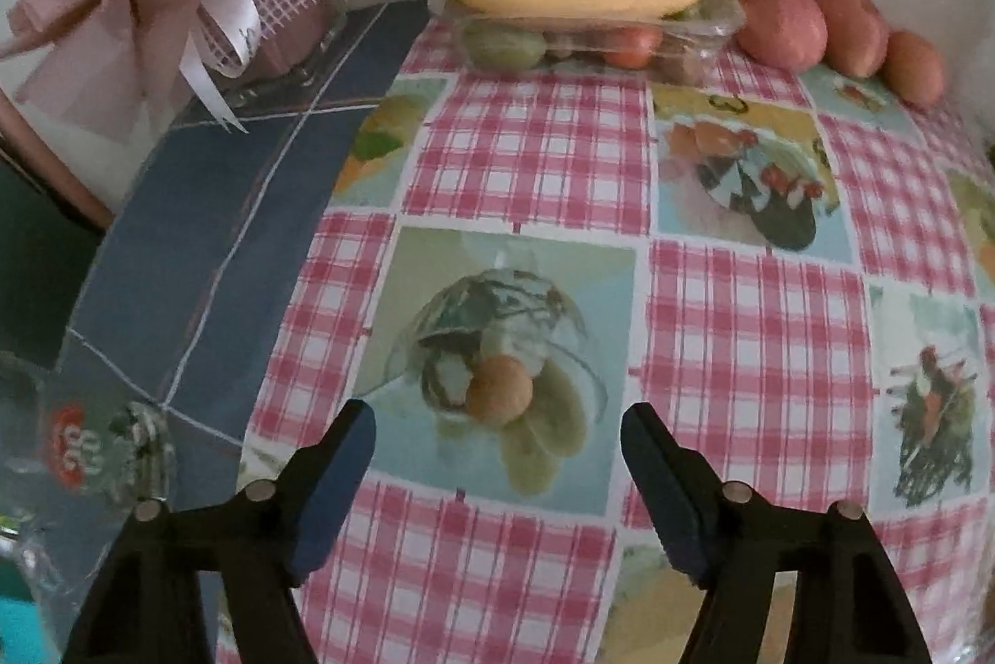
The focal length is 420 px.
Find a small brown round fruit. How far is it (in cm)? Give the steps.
Pixel: (500, 390)
Endpoints: (487, 426), (513, 357)
Span in pixels = sqrt((513 - 487)^2 + (426 - 357)^2) = 74 px
Physical span: about 2.8 cm
Depth = focal length * physical span / span in pixels = 420 * 2.8 / 74 = 15.9 cm
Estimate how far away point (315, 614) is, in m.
0.13
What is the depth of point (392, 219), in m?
0.21
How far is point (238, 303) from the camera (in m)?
0.20
